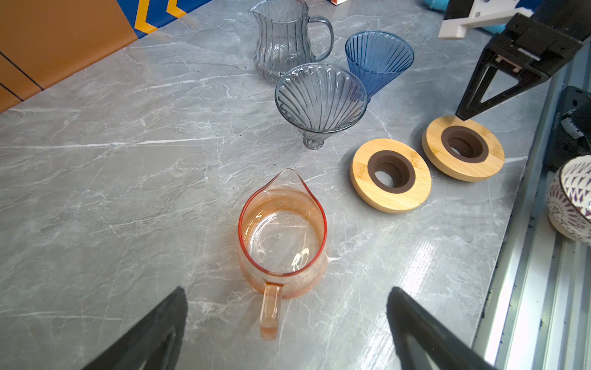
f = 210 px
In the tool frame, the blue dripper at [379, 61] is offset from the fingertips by 150 mm to the right, 99 mm up and 313 mm forward.
